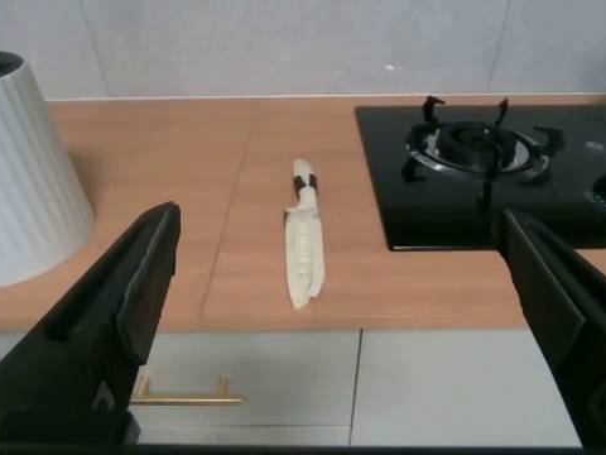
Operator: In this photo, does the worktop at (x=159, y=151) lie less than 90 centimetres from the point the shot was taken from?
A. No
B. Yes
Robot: B
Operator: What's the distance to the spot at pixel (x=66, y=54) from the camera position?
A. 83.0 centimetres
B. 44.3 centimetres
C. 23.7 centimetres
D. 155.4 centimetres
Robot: A
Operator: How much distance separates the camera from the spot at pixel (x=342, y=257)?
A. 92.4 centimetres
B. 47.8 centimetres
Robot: B
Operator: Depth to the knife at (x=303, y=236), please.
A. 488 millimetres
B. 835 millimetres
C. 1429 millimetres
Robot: A
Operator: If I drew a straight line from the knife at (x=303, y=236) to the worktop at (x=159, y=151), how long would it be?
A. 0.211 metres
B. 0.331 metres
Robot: B
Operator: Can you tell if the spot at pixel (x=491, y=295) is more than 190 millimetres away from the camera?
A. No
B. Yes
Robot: B
